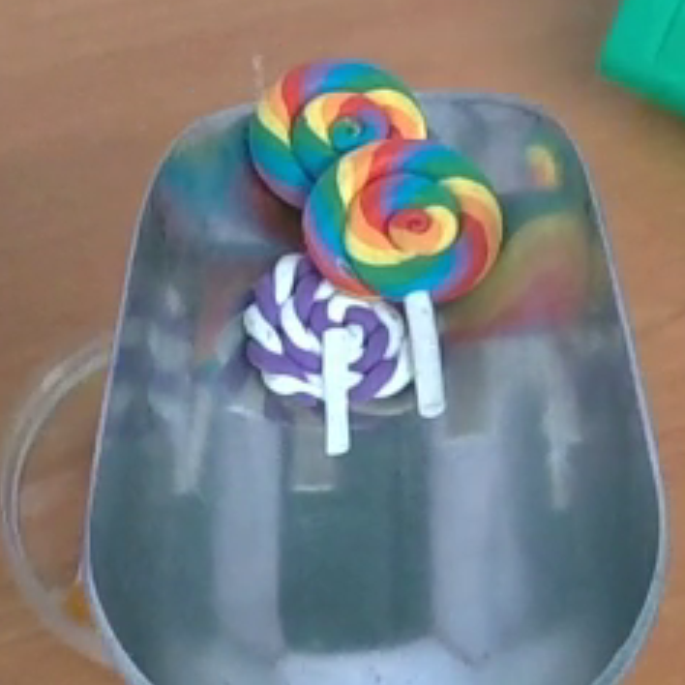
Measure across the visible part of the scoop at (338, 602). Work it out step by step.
True size: about 5.9 cm
Edges: (88, 602), (657, 602)
Size in pixels = 657 - 88 = 569 px
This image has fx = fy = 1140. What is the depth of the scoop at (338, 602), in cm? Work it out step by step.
Depth = focal length * true size / size in pixels = 1140 * 5.9 / 569 = 11.8 cm
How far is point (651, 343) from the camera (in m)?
0.32
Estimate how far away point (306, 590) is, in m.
0.13
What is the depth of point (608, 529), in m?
0.12
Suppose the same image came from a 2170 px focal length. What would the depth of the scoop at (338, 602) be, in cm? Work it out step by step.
Depth = focal length * true size / size in pixels = 2170 * 5.9 / 569 = 22.5 cm
